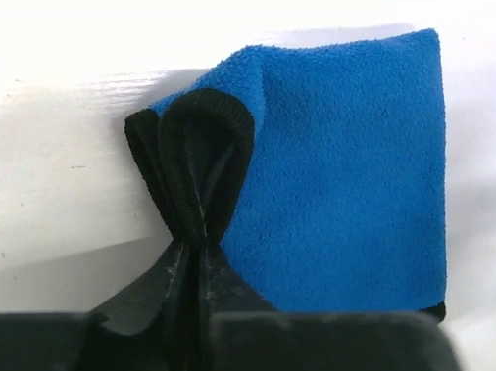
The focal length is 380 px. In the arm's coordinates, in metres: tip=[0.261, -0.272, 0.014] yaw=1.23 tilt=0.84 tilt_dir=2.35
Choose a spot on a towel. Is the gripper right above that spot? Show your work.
Towel: at (292, 168)
Where the gripper would land: (190, 241)
Error right in the image ≈ 0.033 m
Error up in the image ≈ 0.030 m
Image right, in the arm's axes = (cos(yaw), sin(yaw)) = (cos(1.23), sin(1.23)) = (0.334, 0.942)
Image up, in the arm's axes = (-sin(yaw), cos(yaw)) = (-0.942, 0.334)
Move = error right × image right + error up × image up = 0.033 × (0.334, 0.942) + 0.030 × (-0.942, 0.334) = (-0.017, 0.041) m
Goal = tip + move = (0.261, -0.272) + (-0.017, 0.041) = (0.244, -0.231) m
Length of the move = √((-0.017)² + 0.041²) = 0.044 m
Lined up (within 0.02 m)? 0.044 ≥ 0.02, so no
